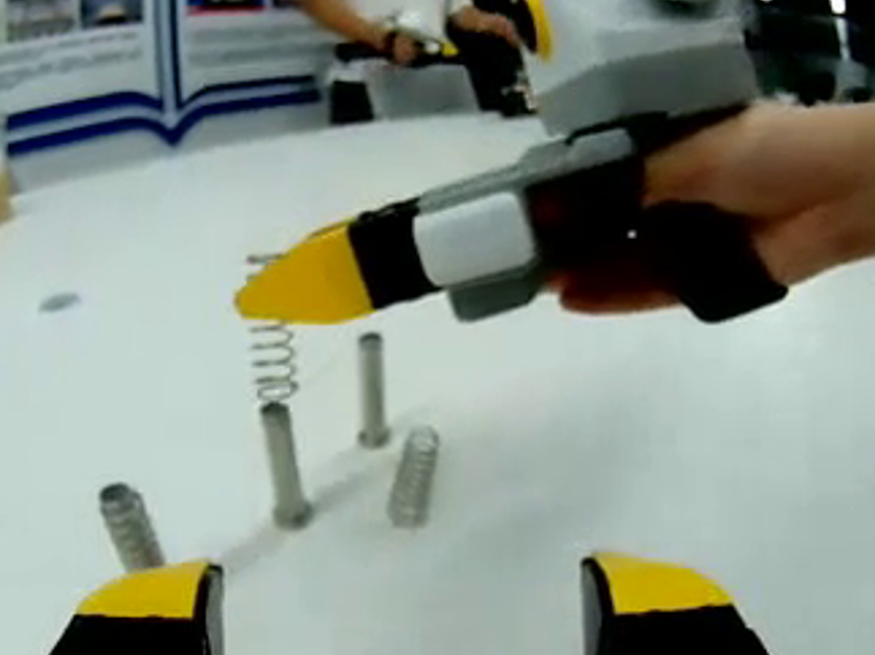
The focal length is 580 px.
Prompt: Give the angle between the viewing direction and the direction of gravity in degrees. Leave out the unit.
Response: 63

